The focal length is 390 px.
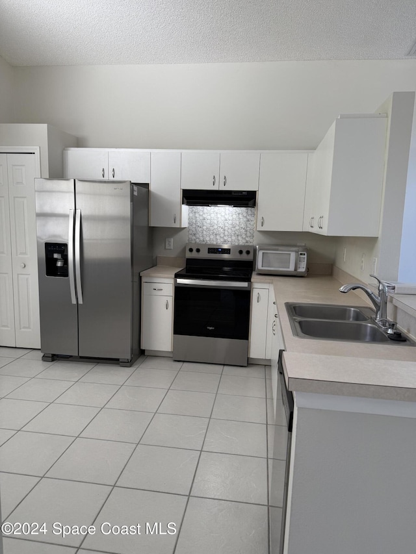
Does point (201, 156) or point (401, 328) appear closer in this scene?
point (401, 328)

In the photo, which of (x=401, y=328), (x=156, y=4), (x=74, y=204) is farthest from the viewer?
(x=74, y=204)

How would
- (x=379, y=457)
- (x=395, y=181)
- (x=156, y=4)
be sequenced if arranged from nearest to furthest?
(x=379, y=457) → (x=395, y=181) → (x=156, y=4)

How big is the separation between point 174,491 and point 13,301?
2.84 meters

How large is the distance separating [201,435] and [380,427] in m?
1.65

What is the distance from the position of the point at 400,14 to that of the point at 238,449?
134 inches

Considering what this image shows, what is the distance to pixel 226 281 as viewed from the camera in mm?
3627

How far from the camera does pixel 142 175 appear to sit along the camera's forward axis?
394 cm

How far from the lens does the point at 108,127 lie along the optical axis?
14.1 feet

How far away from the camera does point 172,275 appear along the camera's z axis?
12.4ft

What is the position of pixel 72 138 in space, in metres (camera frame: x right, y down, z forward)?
(-1.49, -1.52, 4.24)

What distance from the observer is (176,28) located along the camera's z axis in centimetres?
334

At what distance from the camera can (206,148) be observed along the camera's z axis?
414 cm

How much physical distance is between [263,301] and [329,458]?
2586mm

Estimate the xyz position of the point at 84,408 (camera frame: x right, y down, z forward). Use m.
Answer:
(-0.91, 0.97, 2.84)

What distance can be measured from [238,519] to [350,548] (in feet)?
2.76

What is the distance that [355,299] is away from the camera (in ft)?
8.82

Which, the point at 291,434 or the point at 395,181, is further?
the point at 395,181

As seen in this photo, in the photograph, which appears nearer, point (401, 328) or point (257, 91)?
point (401, 328)

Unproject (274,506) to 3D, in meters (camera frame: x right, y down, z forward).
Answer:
(0.27, 0.94, 1.58)

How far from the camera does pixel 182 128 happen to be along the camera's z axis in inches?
164

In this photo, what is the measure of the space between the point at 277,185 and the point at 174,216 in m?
1.08

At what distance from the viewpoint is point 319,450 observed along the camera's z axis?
1105 millimetres
